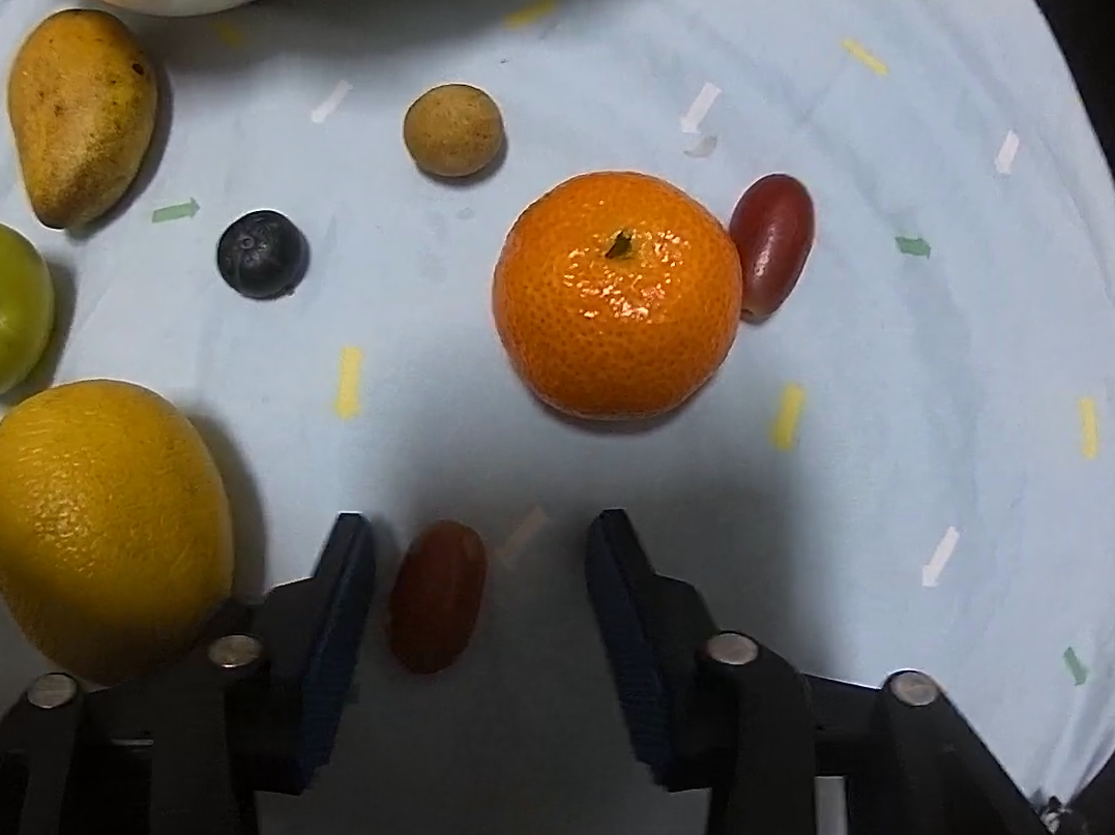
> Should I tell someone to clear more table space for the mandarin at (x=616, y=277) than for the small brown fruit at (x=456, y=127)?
Yes.
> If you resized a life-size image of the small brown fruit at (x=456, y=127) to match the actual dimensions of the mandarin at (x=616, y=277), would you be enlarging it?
Yes.
